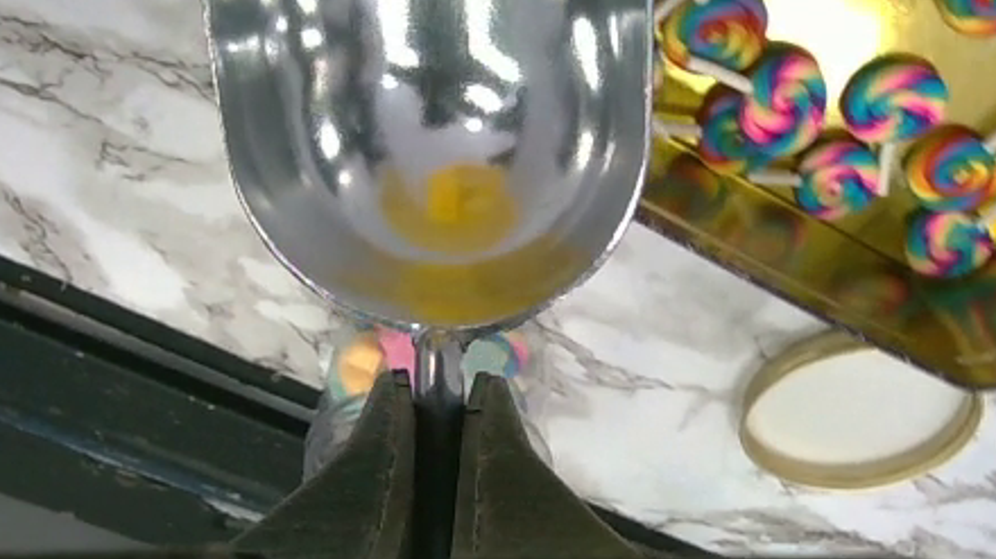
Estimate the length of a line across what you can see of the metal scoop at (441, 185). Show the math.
True size ≈ 5.3 cm
Edges: (236, 185), (639, 185)
Apparent size = 639 - 236 = 403 px
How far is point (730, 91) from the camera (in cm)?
24.3
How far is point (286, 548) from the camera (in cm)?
7.8
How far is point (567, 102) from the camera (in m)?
0.113
